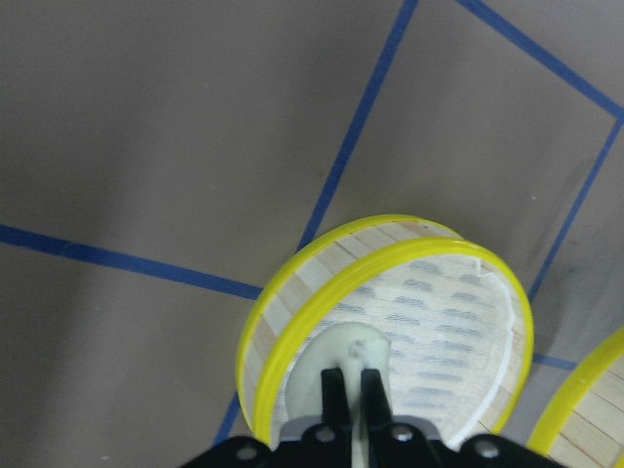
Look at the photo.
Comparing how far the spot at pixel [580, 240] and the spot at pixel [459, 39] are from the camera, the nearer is the spot at pixel [459, 39].
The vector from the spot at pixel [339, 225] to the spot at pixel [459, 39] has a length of fifteen centimetres.
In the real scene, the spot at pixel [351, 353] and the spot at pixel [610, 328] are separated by forty-eight centimetres, point to point.
